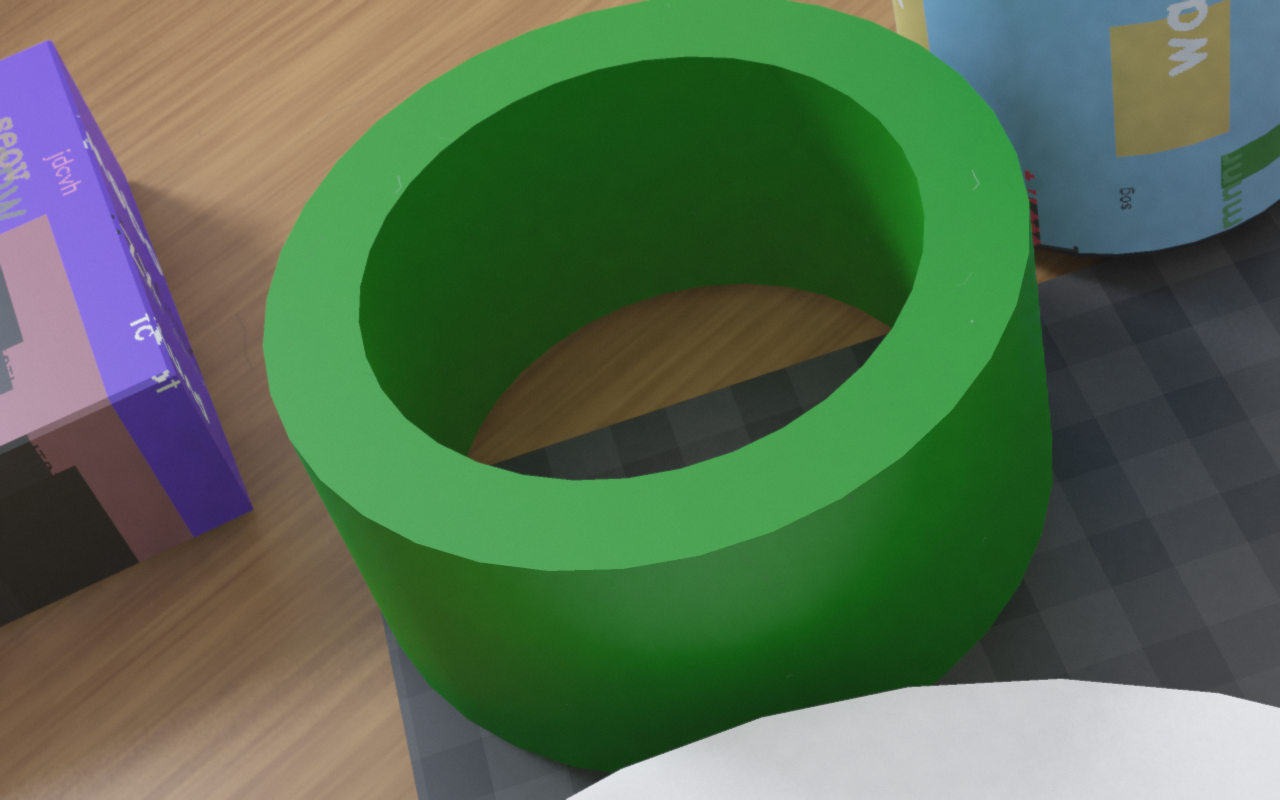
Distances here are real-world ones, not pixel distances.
[INFO] point (811, 502) to point (482, 263) straight line: 0.089 m.
[INFO] point (811, 502) depth: 0.245 m.
[INFO] lens-to-point (1197, 433) distance: 0.299 m.
[INFO] point (837, 28) depth value: 0.297 m.
